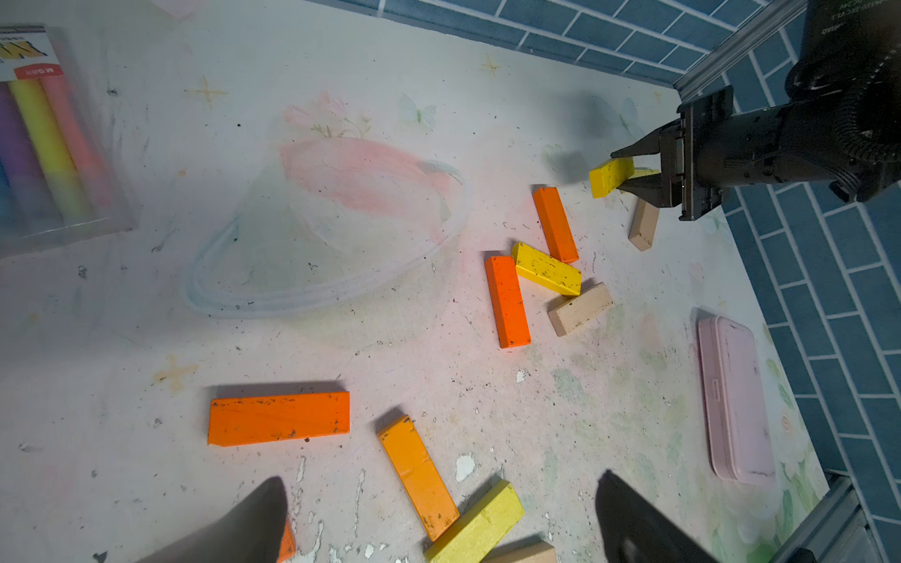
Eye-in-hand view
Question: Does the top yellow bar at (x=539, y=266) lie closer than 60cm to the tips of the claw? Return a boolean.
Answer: true

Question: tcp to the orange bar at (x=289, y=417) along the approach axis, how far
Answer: 10.1cm

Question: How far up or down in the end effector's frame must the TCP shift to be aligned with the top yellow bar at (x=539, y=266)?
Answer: down by 3.8cm

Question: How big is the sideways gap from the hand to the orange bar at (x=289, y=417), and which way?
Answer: left by 10.7cm

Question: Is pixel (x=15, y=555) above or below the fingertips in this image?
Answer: below

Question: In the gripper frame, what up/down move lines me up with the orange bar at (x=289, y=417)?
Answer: down by 8.2cm

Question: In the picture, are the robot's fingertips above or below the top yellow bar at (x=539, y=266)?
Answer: below

